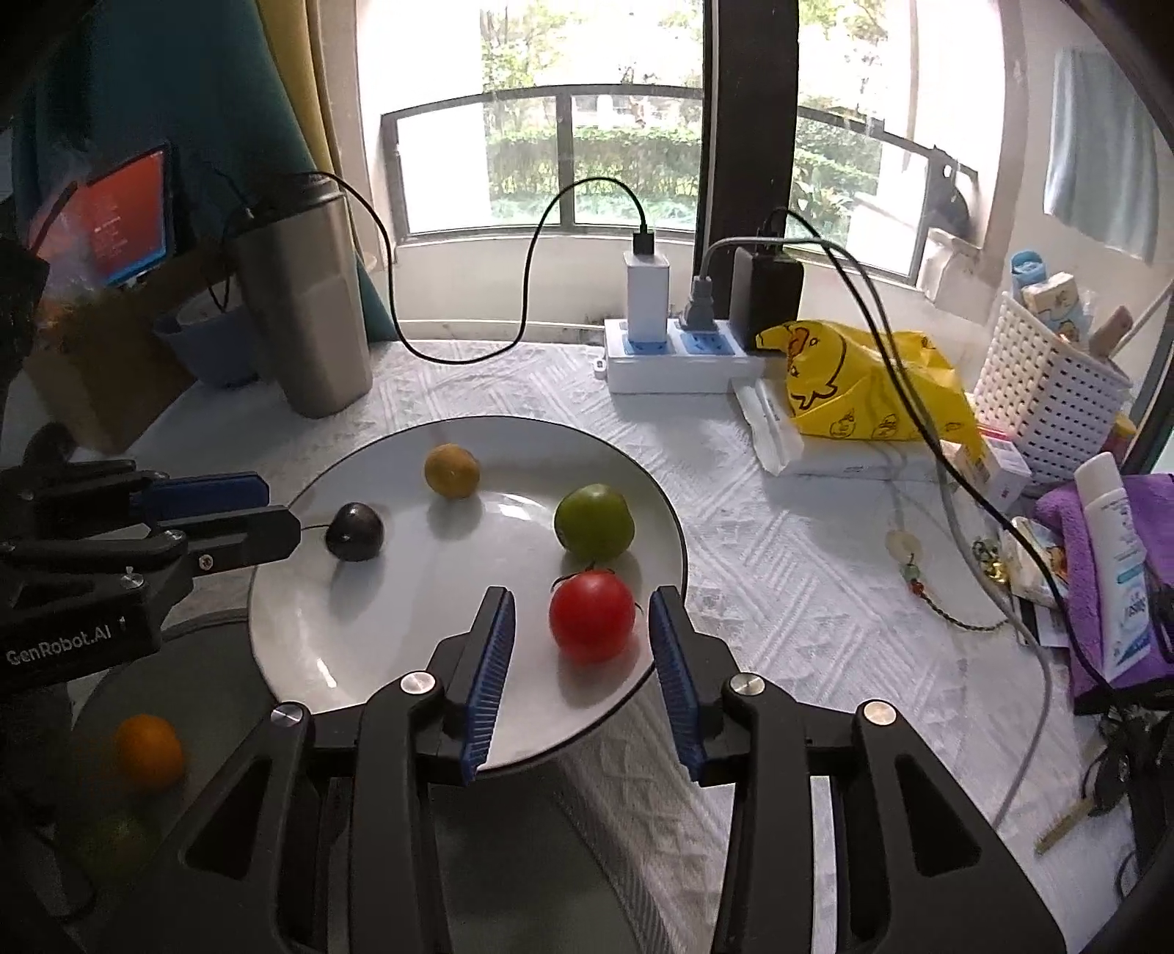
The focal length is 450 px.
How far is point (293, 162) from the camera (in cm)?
23.0
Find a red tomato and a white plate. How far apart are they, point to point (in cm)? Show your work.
Red tomato: pixel (593, 607), depth ≈ 14.3 cm
White plate: pixel (336, 630), depth ≈ 16.2 cm
Difference across the image ≈ 10.9 cm
Depth difference = 16.2 - 14.3 = 1.9 cm
Straight-line distance = √(difference across the image² + depth difference²) = √(10.9² + 1.9²) = 11.1 cm
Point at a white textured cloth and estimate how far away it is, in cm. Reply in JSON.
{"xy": [792, 574], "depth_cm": 18.5}
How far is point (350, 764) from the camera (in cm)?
6.2
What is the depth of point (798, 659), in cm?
15.5
